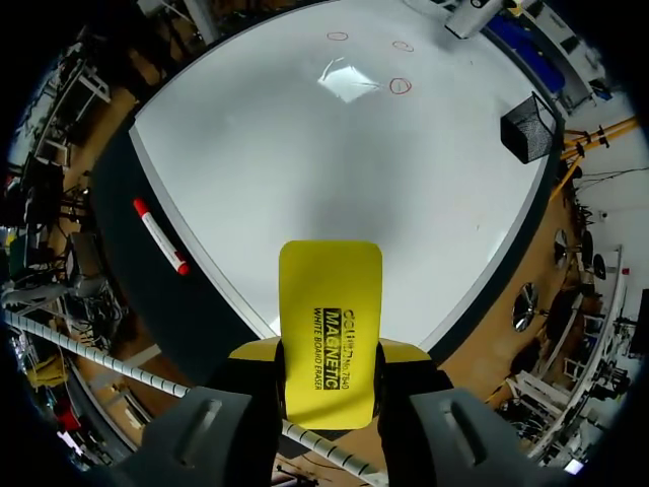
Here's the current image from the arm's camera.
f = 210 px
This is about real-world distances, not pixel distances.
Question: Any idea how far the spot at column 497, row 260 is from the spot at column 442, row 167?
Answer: 0.148 metres

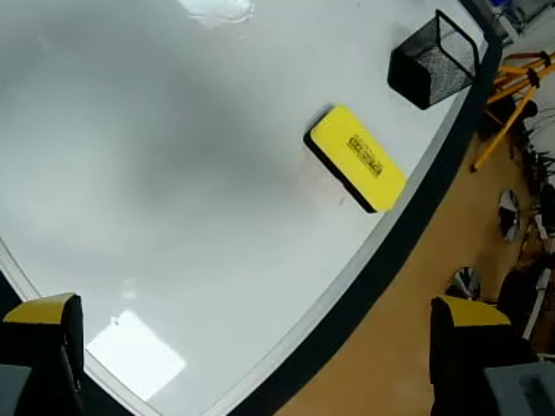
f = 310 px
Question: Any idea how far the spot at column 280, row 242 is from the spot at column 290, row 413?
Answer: 1.122 metres

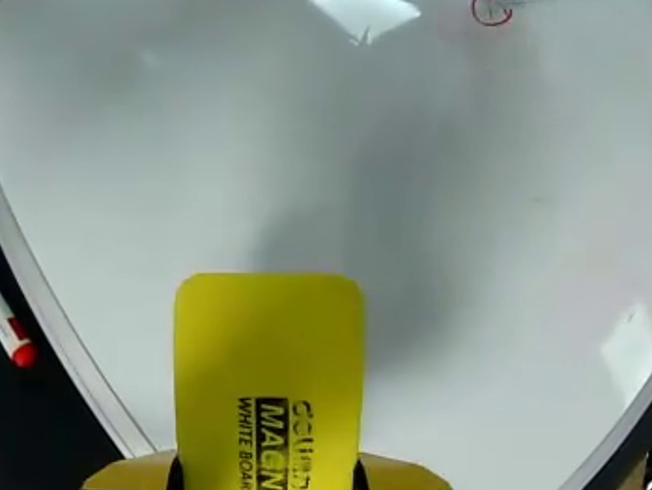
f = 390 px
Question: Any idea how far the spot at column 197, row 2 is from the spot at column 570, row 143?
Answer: 0.252 metres

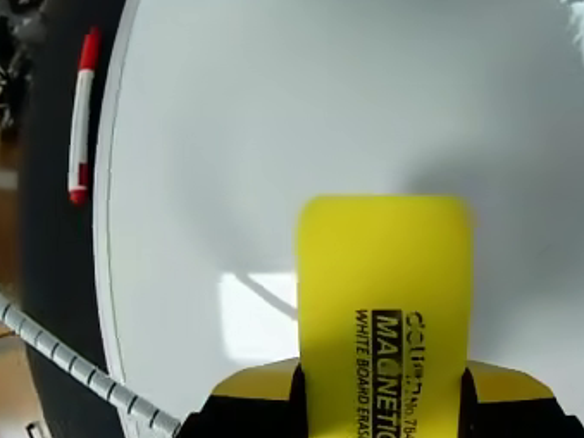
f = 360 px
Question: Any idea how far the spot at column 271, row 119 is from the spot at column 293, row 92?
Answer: 0.020 metres

